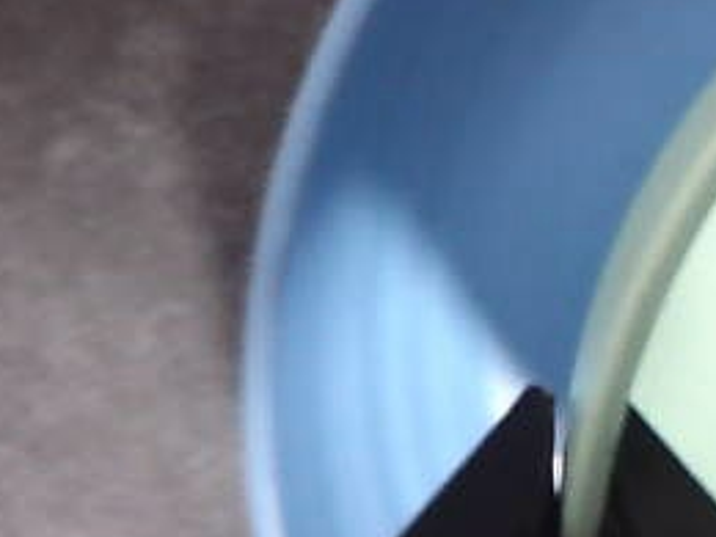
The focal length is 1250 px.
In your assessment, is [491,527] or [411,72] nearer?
[491,527]

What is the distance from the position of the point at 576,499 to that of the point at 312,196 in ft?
0.204

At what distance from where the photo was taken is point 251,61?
0.525 feet

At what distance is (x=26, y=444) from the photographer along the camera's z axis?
171 mm

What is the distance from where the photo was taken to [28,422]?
0.559 feet

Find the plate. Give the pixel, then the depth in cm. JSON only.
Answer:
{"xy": [472, 92], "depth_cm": 16.3}

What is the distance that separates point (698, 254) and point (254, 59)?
61 mm

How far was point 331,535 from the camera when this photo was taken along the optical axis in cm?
15.8

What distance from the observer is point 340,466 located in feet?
0.517

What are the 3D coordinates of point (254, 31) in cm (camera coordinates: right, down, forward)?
(-1.3, -3.0, 15.9)

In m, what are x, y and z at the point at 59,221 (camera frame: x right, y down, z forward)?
(-0.036, -0.006, 0.164)

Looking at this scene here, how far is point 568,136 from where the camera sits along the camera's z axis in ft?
0.551

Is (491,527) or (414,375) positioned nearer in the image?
(491,527)

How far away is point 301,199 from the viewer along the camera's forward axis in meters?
0.149

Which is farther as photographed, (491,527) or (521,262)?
(521,262)

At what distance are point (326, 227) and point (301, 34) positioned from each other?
1.00 inches

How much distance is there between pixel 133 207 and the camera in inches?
6.45
